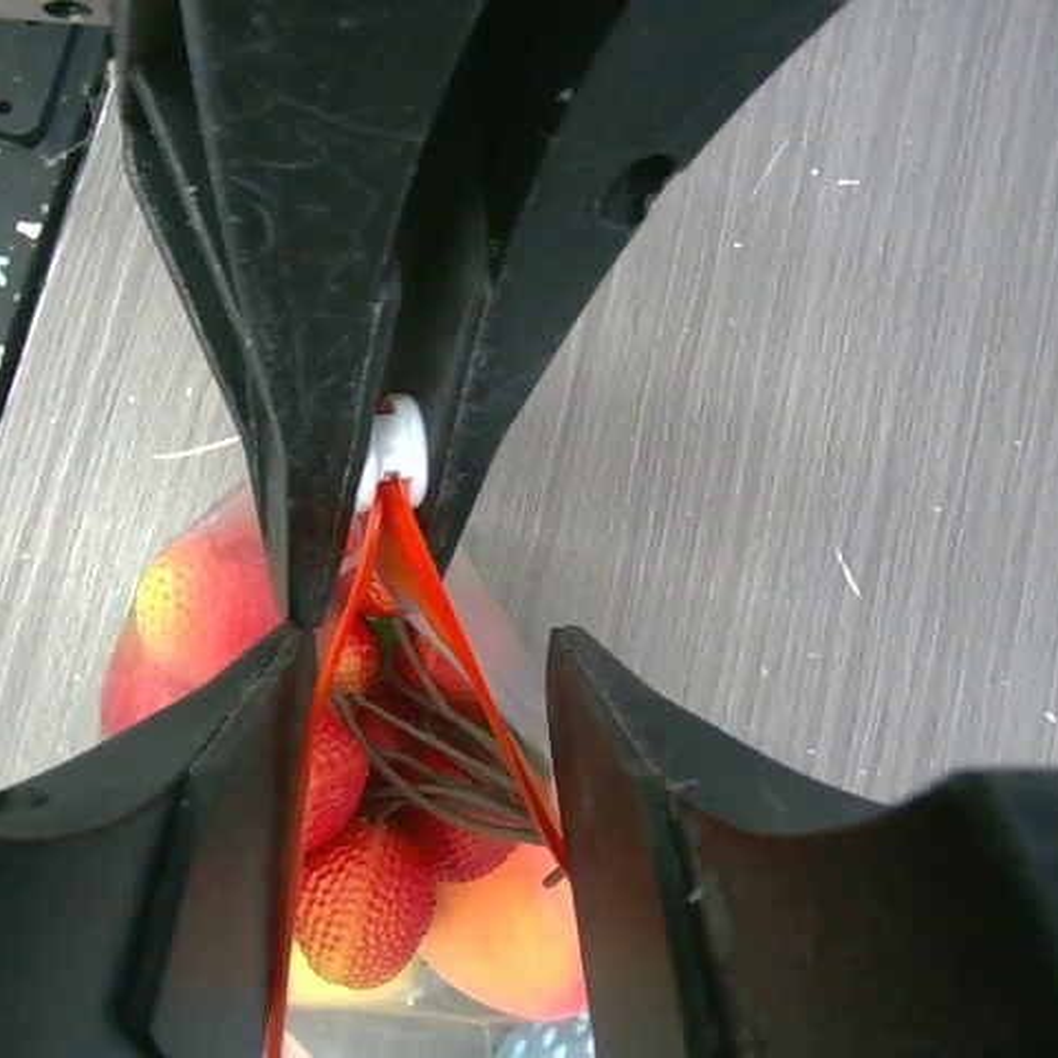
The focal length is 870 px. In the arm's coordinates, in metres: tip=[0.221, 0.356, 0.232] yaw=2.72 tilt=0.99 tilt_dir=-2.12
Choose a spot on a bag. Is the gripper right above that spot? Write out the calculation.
Bag: at (477, 858)
Spot straight below the gripper: (337, 634)
Error right in the picture ≈ 0.022 m
Error up in the picture ≈ -0.052 m
Picture right, in the arm's axes = (cos(yaw), sin(yaw)) = (cos(2.72), sin(2.72)) = (-0.912, 0.409)
Picture up, in the arm's axes = (-sin(yaw), cos(yaw)) = (-0.409, -0.912)
Move = error right * picture right + error up * picture up = 0.022 * (-0.912, 0.409) + (-0.052) * (-0.409, -0.912) = (0.001, 0.056) m
Goal = tip + move = (0.221, 0.356) + (0.001, 0.056) = (0.222, 0.412) m
Distance to move = sqrt(0.001^2 + 0.056^2) = 0.056 m
Lined up (within 0.02 m)? 0.056 >= 0.02, so no
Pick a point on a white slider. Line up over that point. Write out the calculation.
White slider: at (397, 452)
Spot straight below the gripper: (337, 634)
Error right in the picture ≈ -0.011 m, after correcting for the viewing angle (in raw pixels, the point is right of the landing spot)
Error up in the picture ≈ 0.026 m
Picture right, in the arm's axes = (cos(yaw), sin(yaw)) = (cos(2.72), sin(2.72)) = (-0.912, 0.409)
Picture up, in the arm's axes = (-sin(yaw), cos(yaw)) = (-0.409, -0.912)
Move = error right * picture right + error up * picture up = -0.011 * (-0.912, 0.409) + 0.026 * (-0.409, -0.912) = (-0.001, -0.028) m
Goal = tip + move = (0.221, 0.356) + (-0.001, -0.028) = (0.220, 0.328) m
Distance to move = sqrt((-0.001)^2 + (-0.028)^2) = 0.028 m
Already lined up (within 0.02 m)? 0.028 >= 0.02, so no
